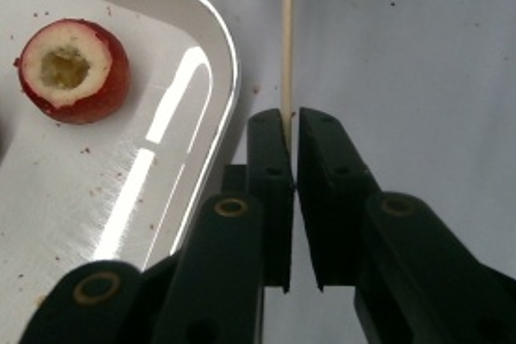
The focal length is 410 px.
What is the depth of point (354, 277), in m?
0.07
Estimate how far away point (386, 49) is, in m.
0.14
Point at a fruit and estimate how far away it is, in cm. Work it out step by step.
Pixel: (73, 71)
Edge pixels: (19, 71), (129, 71)
Apparent span = 129 − 19 = 110 px
True span ≈ 3.0 cm
Depth = focal length × true span / apparent span = 410 × 3.0 / 110 = 11.2 cm
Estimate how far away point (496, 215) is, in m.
0.13
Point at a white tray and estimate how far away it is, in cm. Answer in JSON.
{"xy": [79, 195], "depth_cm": 12.9}
